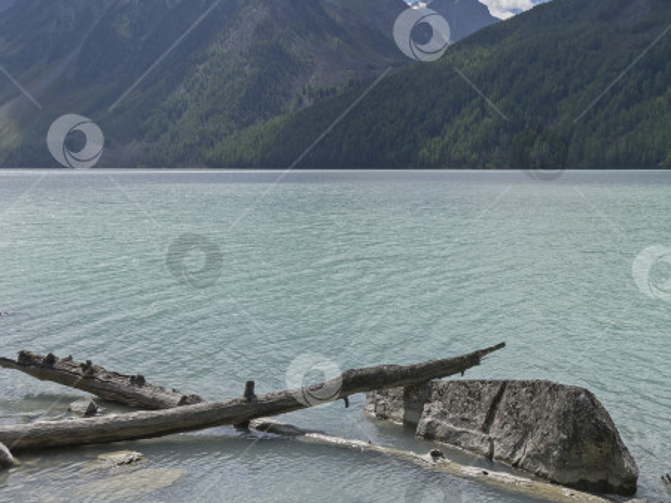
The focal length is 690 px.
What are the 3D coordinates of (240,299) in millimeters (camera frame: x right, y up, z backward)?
(-3952, -2079, -29348)

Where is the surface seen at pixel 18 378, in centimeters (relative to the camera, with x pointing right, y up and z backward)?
(-827, -338, -1872)

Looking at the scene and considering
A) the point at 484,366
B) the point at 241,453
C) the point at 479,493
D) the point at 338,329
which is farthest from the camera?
the point at 338,329

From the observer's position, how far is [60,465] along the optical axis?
13118 millimetres

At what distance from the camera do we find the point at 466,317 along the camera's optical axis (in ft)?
81.2

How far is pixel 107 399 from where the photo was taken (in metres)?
16.3

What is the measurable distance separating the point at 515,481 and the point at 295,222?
57.3 m

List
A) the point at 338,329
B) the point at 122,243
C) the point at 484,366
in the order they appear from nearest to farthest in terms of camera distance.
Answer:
the point at 484,366
the point at 338,329
the point at 122,243

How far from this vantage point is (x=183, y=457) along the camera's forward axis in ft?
44.1

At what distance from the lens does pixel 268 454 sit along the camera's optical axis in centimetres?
1351

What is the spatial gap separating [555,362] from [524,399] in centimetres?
702

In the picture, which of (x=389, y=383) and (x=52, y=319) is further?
(x=52, y=319)

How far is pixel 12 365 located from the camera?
16605mm

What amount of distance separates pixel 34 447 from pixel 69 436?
0.64 metres

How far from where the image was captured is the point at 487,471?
38.1 feet

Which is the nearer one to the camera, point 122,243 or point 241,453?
point 241,453

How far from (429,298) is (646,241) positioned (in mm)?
27910

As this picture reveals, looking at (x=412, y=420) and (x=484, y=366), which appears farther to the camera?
(x=484, y=366)

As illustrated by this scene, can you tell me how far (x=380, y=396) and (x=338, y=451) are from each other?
2447mm

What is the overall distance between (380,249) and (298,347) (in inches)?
972

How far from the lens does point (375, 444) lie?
13.6 metres

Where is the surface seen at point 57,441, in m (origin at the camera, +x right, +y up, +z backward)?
(-5.42, -3.74, -13.84)

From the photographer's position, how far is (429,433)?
13892 millimetres
